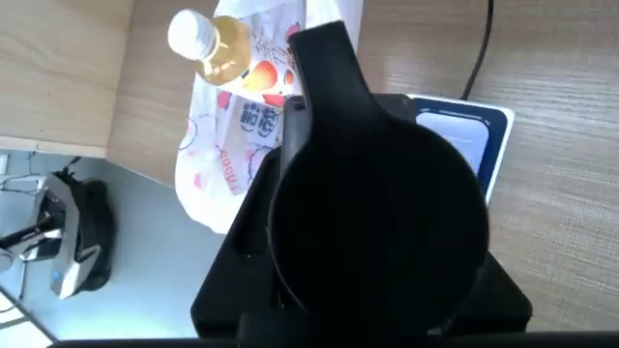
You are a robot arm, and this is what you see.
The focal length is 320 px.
<question>Depth check: which is nearer the camera, the spot at pixel [410, 77] or the spot at pixel [484, 164]?</question>
<answer>The spot at pixel [484, 164]</answer>
<question>Judge whether the spot at pixel [595, 171] lies more than 0.61 metres away from the camera. Reply YES or NO.</question>
<answer>NO</answer>
<question>depth check: the spot at pixel [441, 68] vs the spot at pixel [601, 282], which is farther</question>
<answer>The spot at pixel [441, 68]</answer>
<question>In this picture, how far from the camera is the spot at pixel [572, 257] (metres)?</question>
<answer>0.282 metres</answer>
<question>how far away is the spot at pixel [587, 297] from the camera in this shot
In metres, please.</question>
<answer>0.277 metres</answer>
